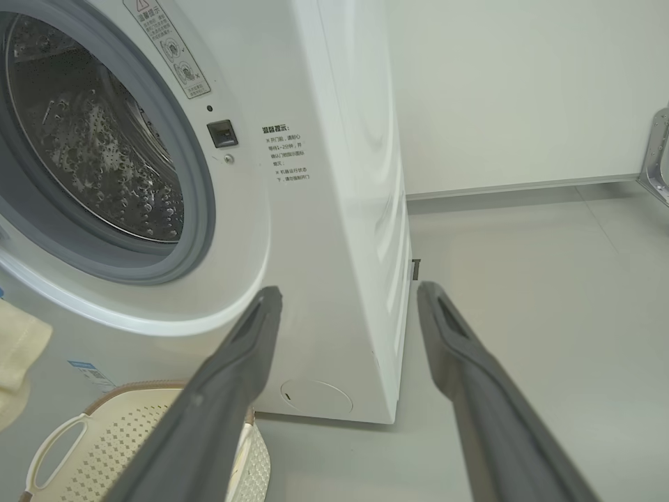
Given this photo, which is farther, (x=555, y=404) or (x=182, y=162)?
(x=555, y=404)

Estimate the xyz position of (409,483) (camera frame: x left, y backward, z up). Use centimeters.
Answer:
(-9.8, -44.7, -30.5)

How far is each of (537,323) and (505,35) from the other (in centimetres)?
57.3

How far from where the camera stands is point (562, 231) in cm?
78.4

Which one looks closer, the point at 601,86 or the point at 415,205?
the point at 601,86

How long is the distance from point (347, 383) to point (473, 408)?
400 mm

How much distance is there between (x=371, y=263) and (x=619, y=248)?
647mm

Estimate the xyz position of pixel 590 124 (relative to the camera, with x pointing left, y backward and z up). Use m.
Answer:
(-0.577, -0.741, 0.286)

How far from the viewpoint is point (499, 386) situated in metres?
0.070

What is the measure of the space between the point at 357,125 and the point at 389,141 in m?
0.211

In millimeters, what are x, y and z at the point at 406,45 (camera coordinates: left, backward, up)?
(-152, -717, 435)

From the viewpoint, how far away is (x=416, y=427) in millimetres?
505

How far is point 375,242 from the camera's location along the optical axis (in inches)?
15.84

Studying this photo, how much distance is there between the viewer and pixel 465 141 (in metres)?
0.818

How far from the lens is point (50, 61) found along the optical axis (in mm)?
477

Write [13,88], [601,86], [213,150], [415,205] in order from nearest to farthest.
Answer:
[213,150] → [13,88] → [601,86] → [415,205]

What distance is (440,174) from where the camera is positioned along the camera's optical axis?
2.877 ft

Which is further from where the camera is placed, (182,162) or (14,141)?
(14,141)

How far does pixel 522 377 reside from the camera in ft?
1.722

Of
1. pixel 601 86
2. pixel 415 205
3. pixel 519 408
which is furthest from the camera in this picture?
pixel 415 205

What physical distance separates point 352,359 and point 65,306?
41.0 centimetres

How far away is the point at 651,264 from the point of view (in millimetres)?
640

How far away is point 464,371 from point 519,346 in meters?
0.587
